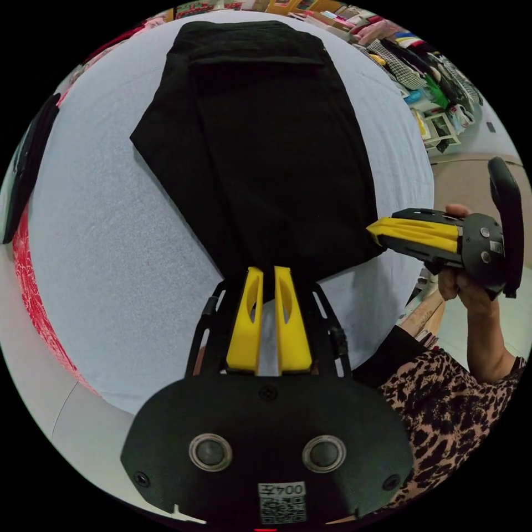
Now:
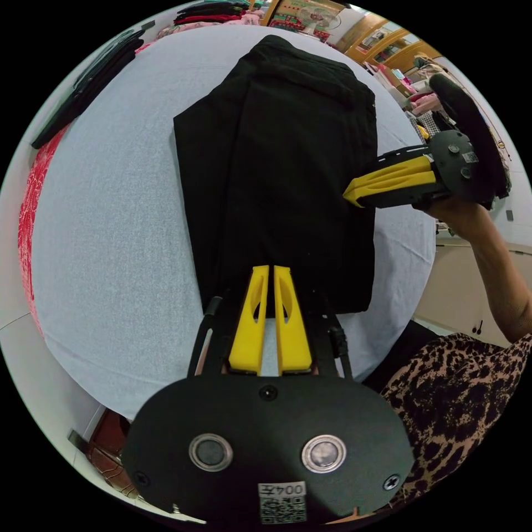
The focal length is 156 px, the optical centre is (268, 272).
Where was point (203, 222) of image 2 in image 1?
[209, 224]
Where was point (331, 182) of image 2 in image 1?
[316, 138]
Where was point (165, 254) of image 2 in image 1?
[185, 268]
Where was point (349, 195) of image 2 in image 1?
moved
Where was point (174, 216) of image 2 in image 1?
[177, 230]
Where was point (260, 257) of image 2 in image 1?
[276, 236]
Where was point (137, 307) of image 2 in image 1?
[179, 327]
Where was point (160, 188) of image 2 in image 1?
[149, 209]
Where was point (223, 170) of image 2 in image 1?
[205, 165]
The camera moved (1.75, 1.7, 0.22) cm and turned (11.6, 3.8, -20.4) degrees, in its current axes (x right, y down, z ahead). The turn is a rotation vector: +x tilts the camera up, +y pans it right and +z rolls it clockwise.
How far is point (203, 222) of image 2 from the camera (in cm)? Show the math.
In image 1: (209, 224)
Lens distortion: too large to triangulate
Depth ≈ 19.4 cm
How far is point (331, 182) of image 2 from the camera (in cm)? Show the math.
In image 1: (316, 138)
Lens distortion: too large to triangulate
Depth ≈ 21.9 cm
